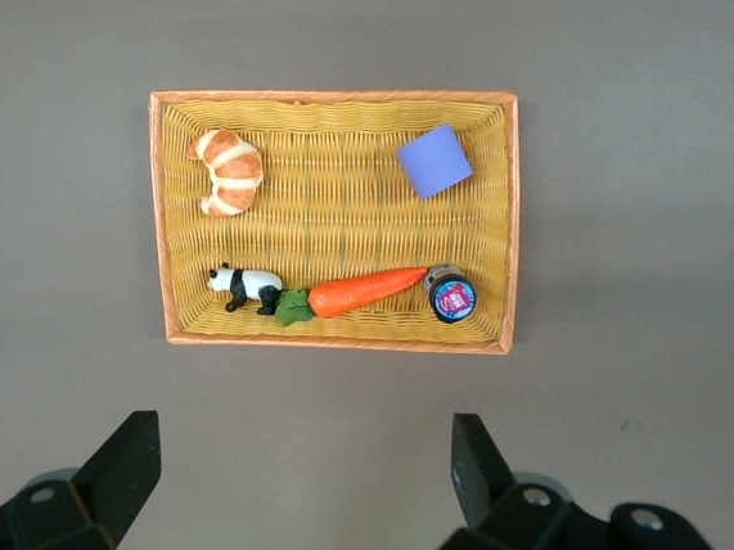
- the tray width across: 27.8 cm
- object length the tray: 39.8 cm
